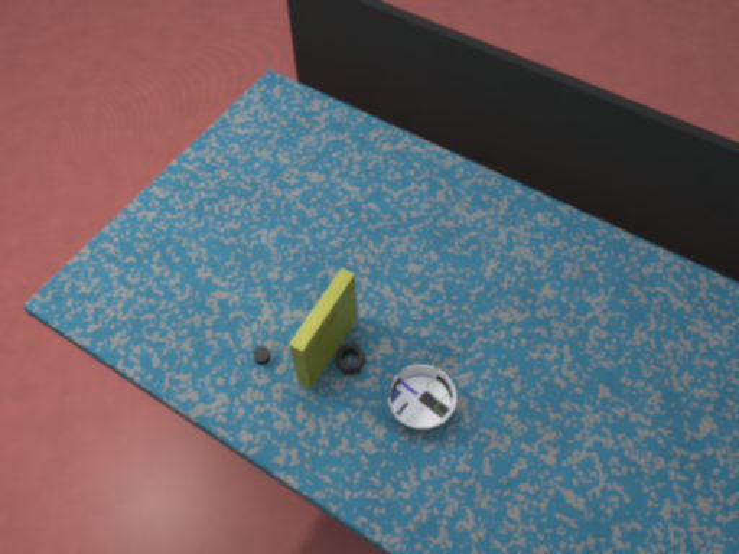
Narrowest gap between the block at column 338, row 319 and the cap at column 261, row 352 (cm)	5.4 cm
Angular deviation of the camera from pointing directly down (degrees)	33°
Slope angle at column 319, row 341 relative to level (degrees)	89°
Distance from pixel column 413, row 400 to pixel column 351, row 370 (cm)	9.5 cm
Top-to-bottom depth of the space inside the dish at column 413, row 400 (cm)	2.3 cm
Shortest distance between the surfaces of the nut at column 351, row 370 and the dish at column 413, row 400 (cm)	5.1 cm
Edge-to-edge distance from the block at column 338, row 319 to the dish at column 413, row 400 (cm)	9.7 cm
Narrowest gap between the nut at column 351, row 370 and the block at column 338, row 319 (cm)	0.7 cm
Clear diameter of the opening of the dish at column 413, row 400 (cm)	8.7 cm
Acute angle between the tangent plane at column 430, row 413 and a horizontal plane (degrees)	0°
